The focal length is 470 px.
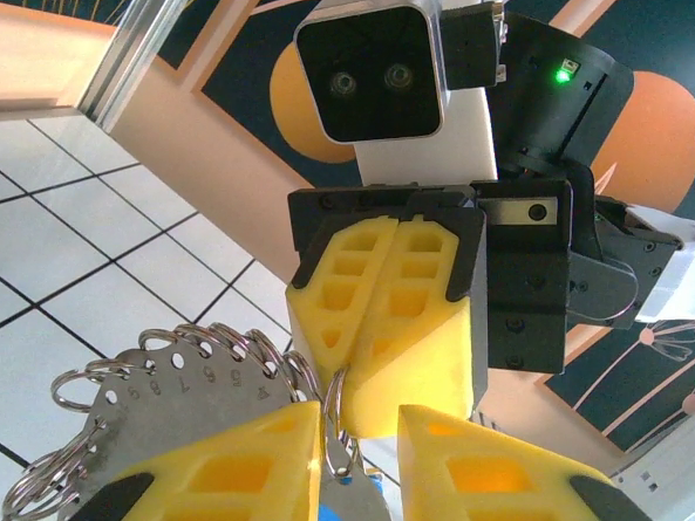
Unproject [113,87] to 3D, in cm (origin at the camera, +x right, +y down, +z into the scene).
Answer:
(-33.3, -24.7, 65.7)

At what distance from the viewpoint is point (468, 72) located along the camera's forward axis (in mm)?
141

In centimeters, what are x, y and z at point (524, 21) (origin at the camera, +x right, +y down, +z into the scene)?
(7.6, -10.3, 19.6)

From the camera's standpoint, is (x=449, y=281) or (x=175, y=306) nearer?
(x=449, y=281)

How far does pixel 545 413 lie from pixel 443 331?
77.5 centimetres

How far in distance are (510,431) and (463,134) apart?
76.2 cm

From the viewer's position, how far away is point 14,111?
53.4 centimetres

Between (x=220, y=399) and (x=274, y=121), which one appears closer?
(x=220, y=399)

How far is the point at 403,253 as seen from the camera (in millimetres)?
131

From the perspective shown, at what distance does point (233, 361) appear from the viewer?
0.113 metres

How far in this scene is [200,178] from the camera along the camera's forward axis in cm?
71.2

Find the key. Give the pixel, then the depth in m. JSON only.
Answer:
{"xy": [341, 451], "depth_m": 0.102}

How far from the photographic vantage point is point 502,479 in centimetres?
7.2

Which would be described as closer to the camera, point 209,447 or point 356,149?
point 209,447

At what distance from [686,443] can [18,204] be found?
0.638m

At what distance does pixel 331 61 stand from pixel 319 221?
0.057 m

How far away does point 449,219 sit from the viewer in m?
0.138

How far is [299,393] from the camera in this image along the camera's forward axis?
0.109m
